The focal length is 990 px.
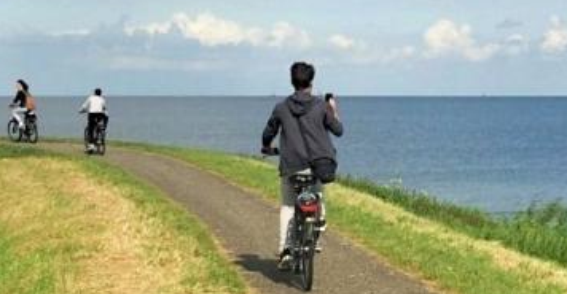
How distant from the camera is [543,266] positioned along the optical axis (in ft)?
58.3

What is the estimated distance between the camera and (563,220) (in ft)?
102

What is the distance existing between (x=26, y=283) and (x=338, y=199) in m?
10.2

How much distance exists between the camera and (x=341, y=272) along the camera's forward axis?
15658 millimetres

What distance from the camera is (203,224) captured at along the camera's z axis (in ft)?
67.8

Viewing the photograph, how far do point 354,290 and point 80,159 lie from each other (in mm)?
20401

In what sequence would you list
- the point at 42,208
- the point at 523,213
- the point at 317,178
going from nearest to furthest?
the point at 317,178 < the point at 42,208 < the point at 523,213

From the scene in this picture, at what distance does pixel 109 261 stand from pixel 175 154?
21494mm

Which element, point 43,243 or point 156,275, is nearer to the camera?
point 156,275

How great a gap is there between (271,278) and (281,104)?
9.56ft

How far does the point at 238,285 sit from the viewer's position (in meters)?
14.4

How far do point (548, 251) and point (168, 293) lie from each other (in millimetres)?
10491

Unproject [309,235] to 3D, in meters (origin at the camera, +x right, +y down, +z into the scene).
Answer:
(0.36, 1.23, 13.88)

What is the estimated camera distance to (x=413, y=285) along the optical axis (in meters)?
14.8

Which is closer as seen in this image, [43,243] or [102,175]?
[43,243]

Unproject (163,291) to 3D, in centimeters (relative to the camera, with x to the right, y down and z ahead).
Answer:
(-171, 206, 1410)

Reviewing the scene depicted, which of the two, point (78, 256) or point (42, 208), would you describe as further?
point (42, 208)

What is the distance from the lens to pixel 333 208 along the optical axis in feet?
76.9

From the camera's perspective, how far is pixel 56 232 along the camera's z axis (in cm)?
2097

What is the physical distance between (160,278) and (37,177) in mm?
15142

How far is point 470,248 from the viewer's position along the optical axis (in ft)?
60.7

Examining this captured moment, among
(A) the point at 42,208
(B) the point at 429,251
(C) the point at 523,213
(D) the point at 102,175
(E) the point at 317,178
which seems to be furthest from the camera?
(C) the point at 523,213

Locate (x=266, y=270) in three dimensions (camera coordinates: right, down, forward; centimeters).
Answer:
(-27, 195, 1568)
